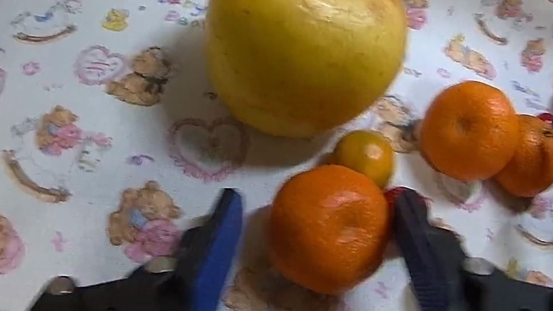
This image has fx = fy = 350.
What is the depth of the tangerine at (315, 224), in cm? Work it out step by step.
True size ≈ 3.8 cm
Edge pixels: (270, 209), (385, 249)
Size in pixels = √((385 − 270)² + (249 − 209)²) = 122 px
Depth = focal length × true size / size in pixels = 350 × 3.8 / 122 = 10.9 cm
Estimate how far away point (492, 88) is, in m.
0.16
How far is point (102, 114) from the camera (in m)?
0.14
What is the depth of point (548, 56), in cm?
27.4
